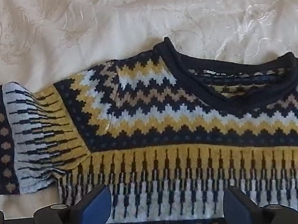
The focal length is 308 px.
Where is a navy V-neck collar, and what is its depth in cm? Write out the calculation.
Location: (229, 77)
Endpoints: (172, 74), (295, 88)
Apparent size = √((295 - 172)² + (88 - 74)²) = 124 px
Physical size ≈ 15.3 cm
Distance from the camera = focal length × physical size / apparent size = 308 × 15.3 / 124 = 38.0 cm
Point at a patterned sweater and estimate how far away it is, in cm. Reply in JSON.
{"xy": [212, 143], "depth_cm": 32.1}
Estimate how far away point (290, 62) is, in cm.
37.5
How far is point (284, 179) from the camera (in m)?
0.296
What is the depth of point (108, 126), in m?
0.330
